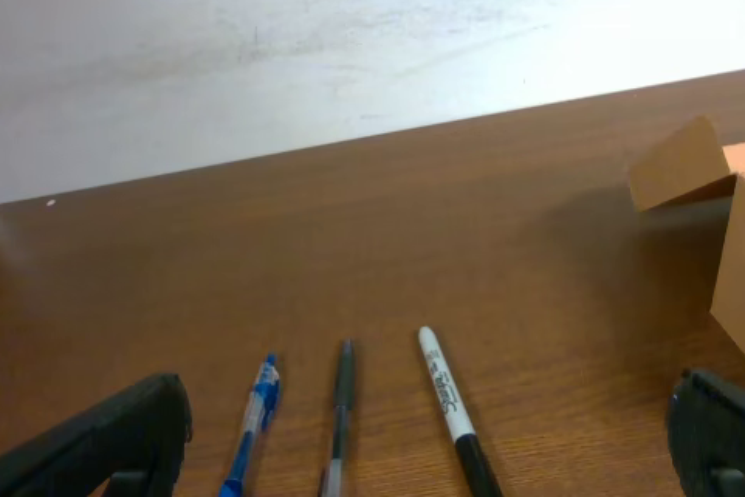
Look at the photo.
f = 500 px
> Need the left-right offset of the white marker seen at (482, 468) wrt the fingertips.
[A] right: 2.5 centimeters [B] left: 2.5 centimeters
A
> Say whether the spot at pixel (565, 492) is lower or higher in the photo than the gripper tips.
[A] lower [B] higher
A
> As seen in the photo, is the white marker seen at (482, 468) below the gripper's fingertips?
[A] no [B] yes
B
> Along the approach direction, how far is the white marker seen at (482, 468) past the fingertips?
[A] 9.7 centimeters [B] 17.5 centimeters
A
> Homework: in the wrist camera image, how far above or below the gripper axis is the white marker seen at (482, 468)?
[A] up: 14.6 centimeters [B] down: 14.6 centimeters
B
